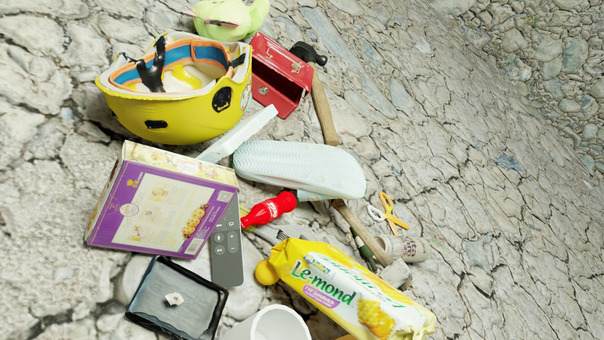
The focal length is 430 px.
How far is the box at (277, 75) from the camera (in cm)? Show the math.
Opposite edges: (249, 44), (311, 88)
Actual size across the line of sight ~ 16.3 cm
Size in the image = sqrt((311 - 249)**2 + (88 - 44)**2) = 76 px
Distance from the camera = focal length * actual size / size in the image = 430 * 16.3 / 76 = 92.2 cm
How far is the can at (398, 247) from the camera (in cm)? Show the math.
Opposite edges: (376, 241), (429, 246)
Actual size across the line of sight ~ 10.8 cm
Size in the image = sqrt((429 - 376)**2 + (246 - 241)**2) = 53 px
Distance from the camera = focal length * actual size / size in the image = 430 * 10.8 / 53 = 87.6 cm
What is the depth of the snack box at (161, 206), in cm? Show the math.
Opposite edges: (102, 191), (217, 222)
Actual size across the line of sight ~ 15.2 cm
Size in the image = sqrt((217 - 102)**2 + (222 - 191)**2) = 119 px
Distance from the camera = focal length * actual size / size in the image = 430 * 15.2 / 119 = 54.9 cm
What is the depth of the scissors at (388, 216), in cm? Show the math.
Opposite edges: (381, 191), (406, 229)
Actual size across the line of sight ~ 10.0 cm
Size in the image = sqrt((406 - 381)**2 + (229 - 191)**2) = 45 px
Distance from the camera = focal length * actual size / size in the image = 430 * 10.0 / 45 = 95.6 cm
